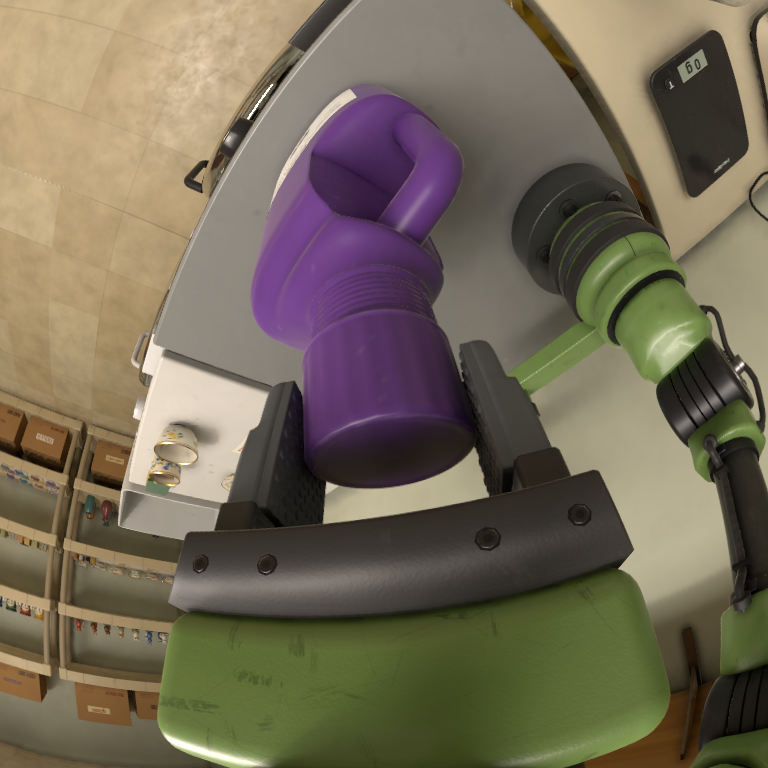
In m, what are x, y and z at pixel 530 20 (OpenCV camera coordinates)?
(0.375, -0.931, 0.502)

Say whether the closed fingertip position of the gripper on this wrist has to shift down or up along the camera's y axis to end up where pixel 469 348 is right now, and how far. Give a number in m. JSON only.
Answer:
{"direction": "up", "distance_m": 0.018}

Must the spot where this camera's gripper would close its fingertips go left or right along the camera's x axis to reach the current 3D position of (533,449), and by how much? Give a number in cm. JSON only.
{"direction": "right", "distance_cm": 3.4}

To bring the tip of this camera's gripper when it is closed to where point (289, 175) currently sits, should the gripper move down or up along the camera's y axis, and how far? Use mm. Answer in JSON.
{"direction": "up", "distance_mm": 152}

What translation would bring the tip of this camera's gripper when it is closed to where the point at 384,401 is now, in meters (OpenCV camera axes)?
(-0.001, -0.002, -0.039)

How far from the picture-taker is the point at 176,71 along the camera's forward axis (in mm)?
631

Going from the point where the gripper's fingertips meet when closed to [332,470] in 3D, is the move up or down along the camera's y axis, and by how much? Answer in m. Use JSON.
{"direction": "down", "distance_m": 0.022}

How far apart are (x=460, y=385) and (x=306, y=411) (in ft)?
0.163

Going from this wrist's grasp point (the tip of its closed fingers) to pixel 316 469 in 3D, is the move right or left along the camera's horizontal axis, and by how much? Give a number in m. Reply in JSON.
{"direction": "left", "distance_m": 0.023}

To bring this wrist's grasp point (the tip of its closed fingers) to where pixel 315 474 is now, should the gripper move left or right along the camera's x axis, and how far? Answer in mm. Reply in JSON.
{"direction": "left", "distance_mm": 24}

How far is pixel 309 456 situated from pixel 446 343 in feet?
0.196

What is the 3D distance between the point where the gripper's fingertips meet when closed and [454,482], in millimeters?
641

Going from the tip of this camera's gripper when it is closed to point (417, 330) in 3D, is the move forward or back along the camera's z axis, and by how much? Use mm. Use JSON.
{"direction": "back", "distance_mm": 20}

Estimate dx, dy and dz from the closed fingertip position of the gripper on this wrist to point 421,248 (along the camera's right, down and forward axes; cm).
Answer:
(1.5, -6.5, 1.4)

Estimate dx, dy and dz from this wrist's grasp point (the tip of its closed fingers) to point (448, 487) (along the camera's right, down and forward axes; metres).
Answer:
(0.137, 0.215, 0.597)

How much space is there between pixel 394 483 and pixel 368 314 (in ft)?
0.210

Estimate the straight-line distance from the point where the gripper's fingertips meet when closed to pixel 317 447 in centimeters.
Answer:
4.0

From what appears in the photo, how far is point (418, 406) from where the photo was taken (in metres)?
0.093

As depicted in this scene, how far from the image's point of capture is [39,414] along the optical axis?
1602mm

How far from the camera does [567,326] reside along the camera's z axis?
55.1 centimetres
